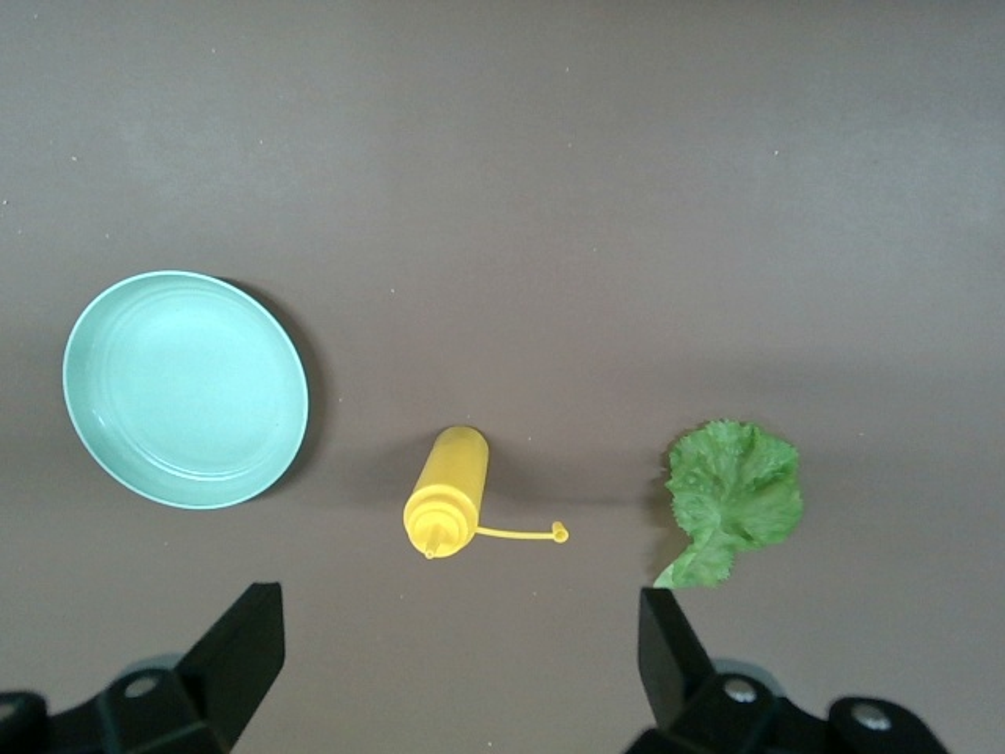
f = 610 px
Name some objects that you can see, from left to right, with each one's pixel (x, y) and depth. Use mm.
1. turquoise plate: [182, 388], 503 mm
2. yellow squeeze bottle: [442, 512], 368 mm
3. green lettuce leaf: [732, 484], 513 mm

